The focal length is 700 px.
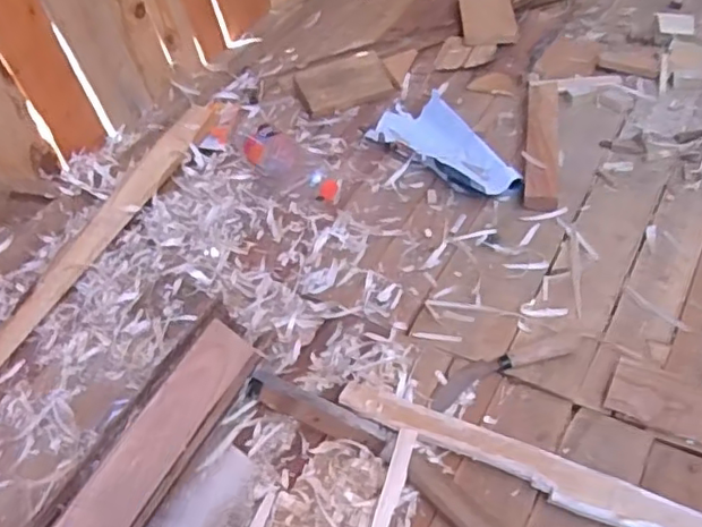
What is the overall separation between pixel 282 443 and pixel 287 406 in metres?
0.046

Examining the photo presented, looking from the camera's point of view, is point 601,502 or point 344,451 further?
point 344,451

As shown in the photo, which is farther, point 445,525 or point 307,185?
point 307,185

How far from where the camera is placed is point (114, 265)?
3.127ft

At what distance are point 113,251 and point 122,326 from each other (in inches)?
5.52

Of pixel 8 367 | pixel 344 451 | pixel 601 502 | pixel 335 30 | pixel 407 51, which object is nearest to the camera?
pixel 601 502

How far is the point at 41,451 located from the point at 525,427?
1.752 feet

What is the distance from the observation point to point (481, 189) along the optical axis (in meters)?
0.957

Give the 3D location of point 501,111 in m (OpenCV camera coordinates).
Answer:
(0.245, -0.248, 1.130)

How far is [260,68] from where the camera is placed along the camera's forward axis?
50.23 inches

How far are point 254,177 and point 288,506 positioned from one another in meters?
0.538

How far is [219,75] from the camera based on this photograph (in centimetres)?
124.3

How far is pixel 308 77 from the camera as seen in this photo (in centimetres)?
118.6

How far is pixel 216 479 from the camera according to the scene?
1.456ft

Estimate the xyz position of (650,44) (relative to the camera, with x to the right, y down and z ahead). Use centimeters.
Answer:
(52.6, -38.4, 120.8)

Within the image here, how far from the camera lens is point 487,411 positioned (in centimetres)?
76.6

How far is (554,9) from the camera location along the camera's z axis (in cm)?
132.7

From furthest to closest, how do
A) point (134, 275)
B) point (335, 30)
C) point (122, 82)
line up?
point (335, 30)
point (122, 82)
point (134, 275)

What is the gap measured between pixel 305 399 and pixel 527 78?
2.272 ft

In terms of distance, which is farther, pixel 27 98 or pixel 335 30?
pixel 335 30

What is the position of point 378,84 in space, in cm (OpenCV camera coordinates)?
(4.7, -30.3, 117.9)

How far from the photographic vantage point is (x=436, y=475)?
0.707 meters

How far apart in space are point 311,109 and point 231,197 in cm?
22.5
